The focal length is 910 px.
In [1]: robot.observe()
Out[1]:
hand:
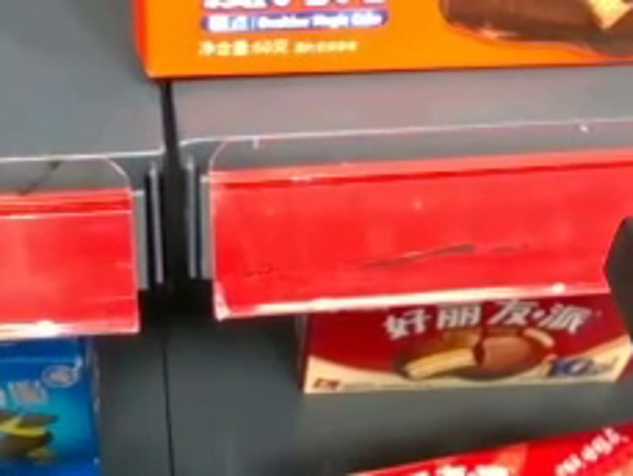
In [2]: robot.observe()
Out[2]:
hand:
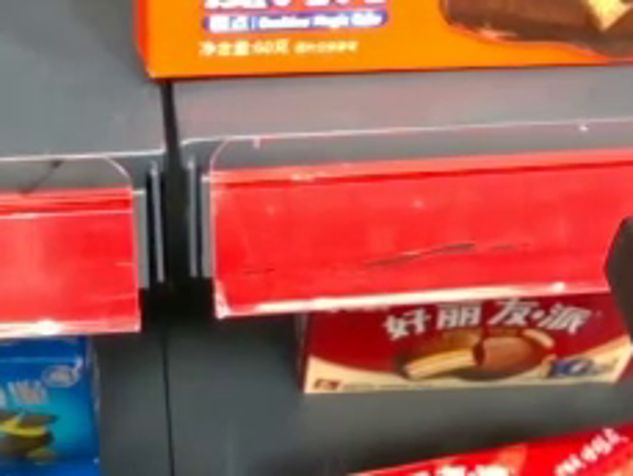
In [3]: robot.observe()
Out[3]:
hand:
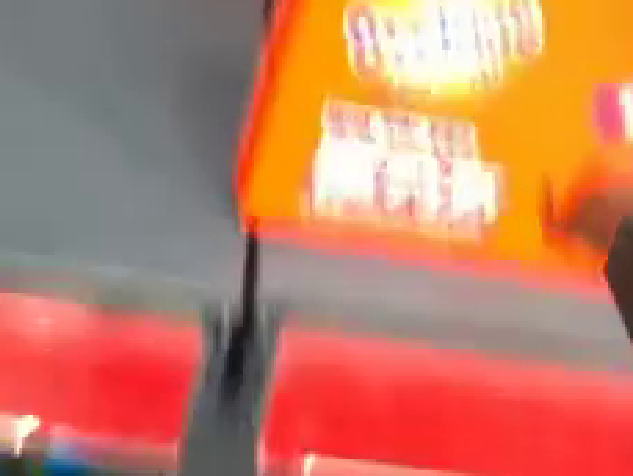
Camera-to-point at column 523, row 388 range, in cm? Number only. 24.9
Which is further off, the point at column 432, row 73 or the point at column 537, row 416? point at column 537, row 416
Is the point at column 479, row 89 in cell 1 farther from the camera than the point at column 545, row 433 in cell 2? No
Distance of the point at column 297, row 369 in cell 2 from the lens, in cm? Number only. 67.9
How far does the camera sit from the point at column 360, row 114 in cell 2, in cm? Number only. 24.7
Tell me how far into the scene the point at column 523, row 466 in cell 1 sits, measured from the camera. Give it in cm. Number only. 51.7
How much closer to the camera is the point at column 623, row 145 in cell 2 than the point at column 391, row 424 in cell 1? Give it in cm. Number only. 40.1
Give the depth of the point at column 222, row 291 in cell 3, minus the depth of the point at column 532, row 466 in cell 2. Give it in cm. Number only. -28.1
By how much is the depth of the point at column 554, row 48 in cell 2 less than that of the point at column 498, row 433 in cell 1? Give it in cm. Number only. 39.9
